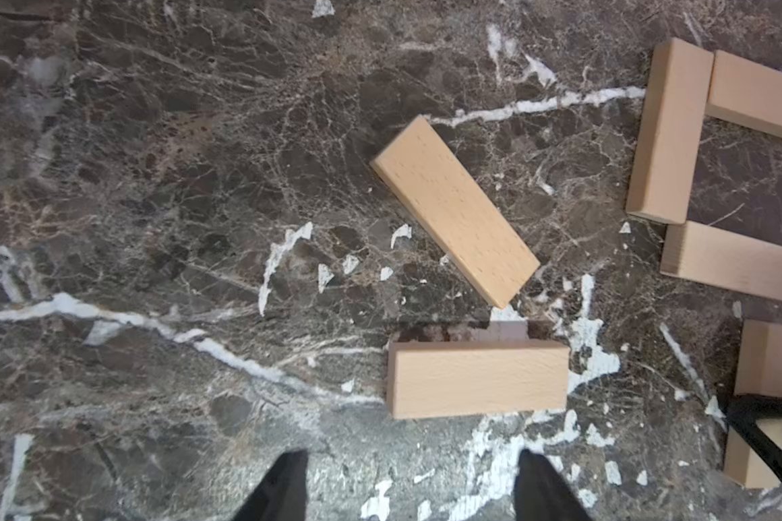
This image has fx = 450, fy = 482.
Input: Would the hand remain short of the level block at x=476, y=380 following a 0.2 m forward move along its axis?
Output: no
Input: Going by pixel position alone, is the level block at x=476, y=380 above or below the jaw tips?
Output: above
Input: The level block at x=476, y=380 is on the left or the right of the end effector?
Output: right
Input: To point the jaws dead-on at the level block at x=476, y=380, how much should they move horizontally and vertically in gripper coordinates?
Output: right 0.029 m, down 0.069 m
